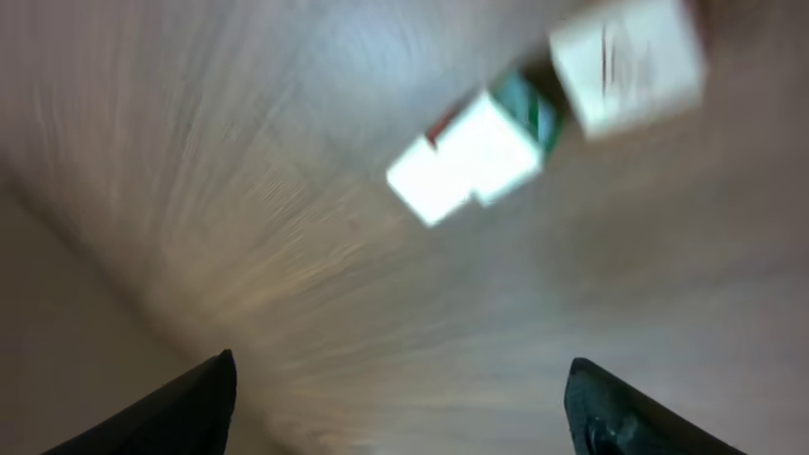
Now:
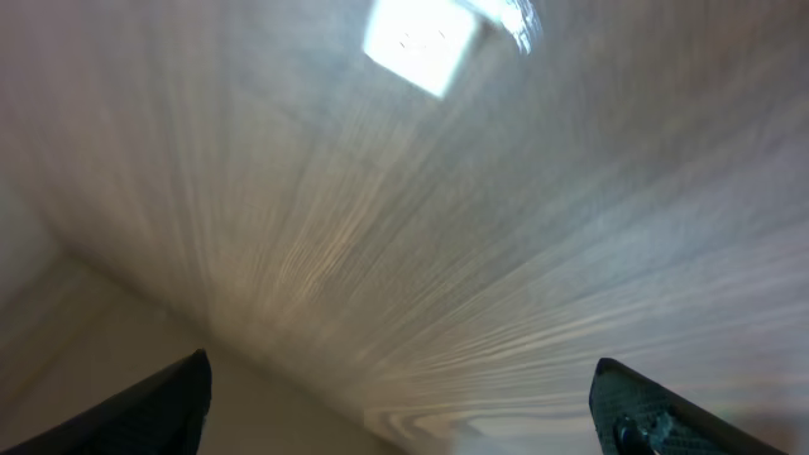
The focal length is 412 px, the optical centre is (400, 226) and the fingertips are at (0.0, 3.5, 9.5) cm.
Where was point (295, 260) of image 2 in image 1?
[255, 276]
